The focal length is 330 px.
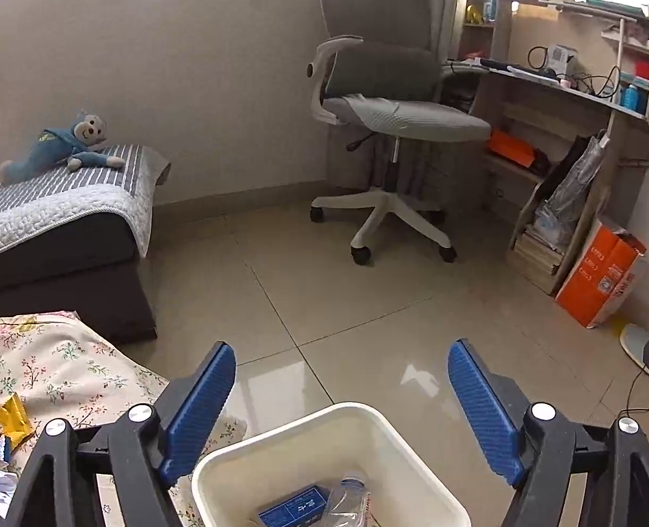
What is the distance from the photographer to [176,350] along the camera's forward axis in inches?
27.77

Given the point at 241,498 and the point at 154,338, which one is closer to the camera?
the point at 241,498

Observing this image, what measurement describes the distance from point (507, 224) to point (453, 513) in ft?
4.914

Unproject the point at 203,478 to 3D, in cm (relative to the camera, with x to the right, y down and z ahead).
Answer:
(-12.3, 21.2, 25.9)

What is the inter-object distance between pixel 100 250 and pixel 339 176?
3.407 ft

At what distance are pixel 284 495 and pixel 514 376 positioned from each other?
2.005 ft

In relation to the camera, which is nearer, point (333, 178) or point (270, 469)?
point (270, 469)

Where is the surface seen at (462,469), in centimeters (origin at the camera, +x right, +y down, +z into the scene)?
(26.2, 40.2, 50.4)

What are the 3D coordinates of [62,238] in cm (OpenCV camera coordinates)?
(-49.3, -4.5, 46.8)

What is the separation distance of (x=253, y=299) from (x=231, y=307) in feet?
0.220

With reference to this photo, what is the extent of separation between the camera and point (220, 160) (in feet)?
3.866

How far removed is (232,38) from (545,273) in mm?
1389

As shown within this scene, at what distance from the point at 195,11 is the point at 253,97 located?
41.2cm

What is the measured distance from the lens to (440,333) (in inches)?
32.08

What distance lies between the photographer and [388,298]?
921 millimetres

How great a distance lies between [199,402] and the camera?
0.084 m

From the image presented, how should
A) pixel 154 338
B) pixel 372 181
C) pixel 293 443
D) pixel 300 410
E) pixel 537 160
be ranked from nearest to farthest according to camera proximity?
pixel 293 443
pixel 300 410
pixel 154 338
pixel 537 160
pixel 372 181

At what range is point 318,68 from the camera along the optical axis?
96.7 cm

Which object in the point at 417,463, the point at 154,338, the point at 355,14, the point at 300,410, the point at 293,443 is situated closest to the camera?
the point at 417,463

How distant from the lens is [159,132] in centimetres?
100.4

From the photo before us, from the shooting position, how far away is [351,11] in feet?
2.993

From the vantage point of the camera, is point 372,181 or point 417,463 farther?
point 372,181

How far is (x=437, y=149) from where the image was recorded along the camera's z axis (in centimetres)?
130.1
